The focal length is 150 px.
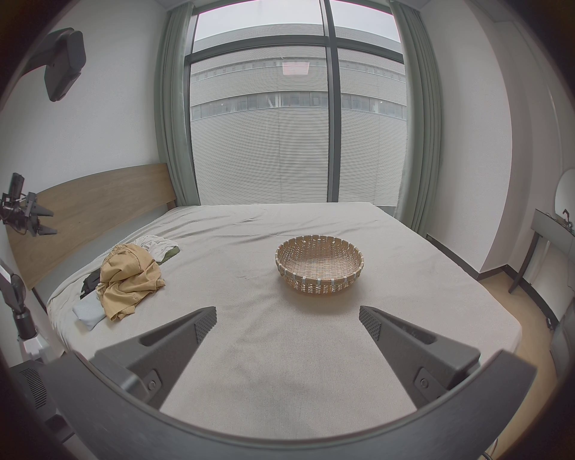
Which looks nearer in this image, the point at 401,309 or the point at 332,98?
the point at 401,309

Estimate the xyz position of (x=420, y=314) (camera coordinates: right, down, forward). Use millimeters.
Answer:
(357, 223, 301)

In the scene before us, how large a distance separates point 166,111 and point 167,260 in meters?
1.441

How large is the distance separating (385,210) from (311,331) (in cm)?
149.8

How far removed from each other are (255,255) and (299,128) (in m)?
1.239

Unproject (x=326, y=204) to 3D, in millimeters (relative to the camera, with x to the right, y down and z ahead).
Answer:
(346, -226, 1320)

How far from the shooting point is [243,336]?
12.12 inches

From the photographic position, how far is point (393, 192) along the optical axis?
1.319 meters

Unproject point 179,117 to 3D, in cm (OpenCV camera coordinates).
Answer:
(-99.0, -103.7, 105.2)

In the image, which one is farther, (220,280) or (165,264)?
(165,264)

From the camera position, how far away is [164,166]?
1223 millimetres

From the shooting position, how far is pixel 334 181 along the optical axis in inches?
52.57

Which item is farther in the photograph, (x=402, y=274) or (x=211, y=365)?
(x=402, y=274)

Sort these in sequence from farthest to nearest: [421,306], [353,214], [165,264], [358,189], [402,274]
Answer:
[358,189], [353,214], [165,264], [402,274], [421,306]

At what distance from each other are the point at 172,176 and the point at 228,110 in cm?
85.4

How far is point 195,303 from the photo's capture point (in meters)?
0.394

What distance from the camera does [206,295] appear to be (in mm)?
423

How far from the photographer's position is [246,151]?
1.350 metres

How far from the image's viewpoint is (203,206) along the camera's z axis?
54.26 inches

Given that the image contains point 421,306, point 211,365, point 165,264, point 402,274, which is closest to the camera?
point 211,365

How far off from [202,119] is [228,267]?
1.533 meters

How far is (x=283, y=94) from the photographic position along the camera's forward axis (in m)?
1.141

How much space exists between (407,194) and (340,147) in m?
0.763
